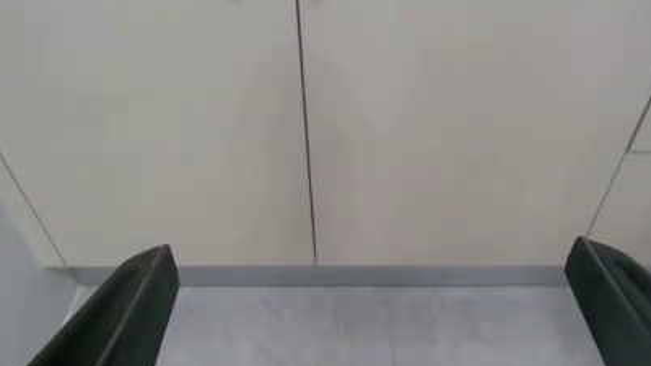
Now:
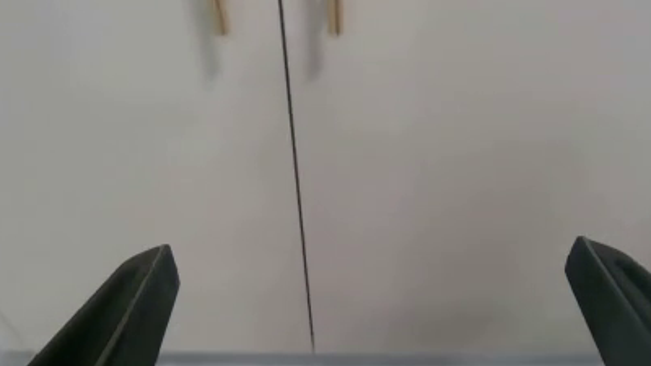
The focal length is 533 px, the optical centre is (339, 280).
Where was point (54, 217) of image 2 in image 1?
[99, 127]
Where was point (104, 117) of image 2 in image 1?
[148, 32]
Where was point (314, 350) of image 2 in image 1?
[317, 262]
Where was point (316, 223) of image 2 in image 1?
[318, 131]
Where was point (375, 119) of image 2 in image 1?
[366, 32]
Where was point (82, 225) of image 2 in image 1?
[122, 135]
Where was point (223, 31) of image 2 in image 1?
out of view
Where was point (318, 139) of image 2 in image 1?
[320, 50]
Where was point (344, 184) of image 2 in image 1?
[341, 93]
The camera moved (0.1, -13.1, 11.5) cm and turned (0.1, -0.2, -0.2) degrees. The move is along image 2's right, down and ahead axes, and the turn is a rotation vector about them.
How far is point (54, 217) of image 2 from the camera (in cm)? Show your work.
Match in image 1: (99, 127)
Lens distortion: small
Without the rotation = (99, 127) rotated by (-0.1, 0.2, 0.2) degrees = (102, 127)
Shift in y = 127 - 217 = -90 px
Pixels from centre = 127 - 280 = -153 px
Depth = (focal length * move down - pixels from centre * move ahead) / shift = (533 * (-13.1) - (-153) * 11.5) / (-90) = (-6982.3 - (-1759.5)) / (-90) = -5222.8 / (-90) = 58.0 cm
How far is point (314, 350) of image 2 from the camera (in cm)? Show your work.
Match in image 1: (317, 262)
Lens distortion: small
Without the rotation = (317, 262) rotated by (-0.1, 0.2, 0.2) degrees = (319, 263)
Shift in y = 263 - 350 = -87 px
Pixels from centre = 263 - 280 = -17 px
Depth = (focal length * move down - pixels from centre * move ahead) / shift = (533 * (-13.1) - (-17) * 11.5) / (-87) = (-6982.3 - (-195.5)) / (-87) = -6786.8 / (-87) = 78.0 cm
